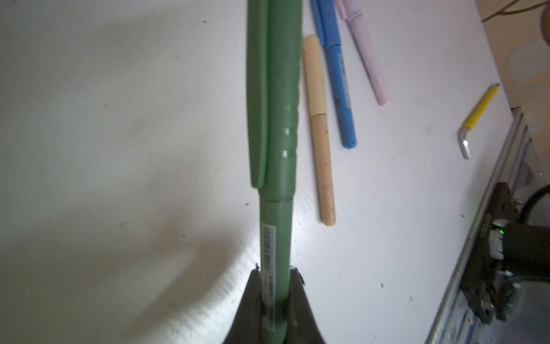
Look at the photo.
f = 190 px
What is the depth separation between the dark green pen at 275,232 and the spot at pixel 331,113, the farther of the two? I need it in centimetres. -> 10.4 centimeters
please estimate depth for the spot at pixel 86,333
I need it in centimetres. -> 8.9 centimeters
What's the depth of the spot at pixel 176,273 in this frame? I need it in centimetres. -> 10.6 centimeters
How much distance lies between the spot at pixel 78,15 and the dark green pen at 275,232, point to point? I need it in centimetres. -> 13.7 centimeters
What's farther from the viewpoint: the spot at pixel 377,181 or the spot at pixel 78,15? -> the spot at pixel 377,181
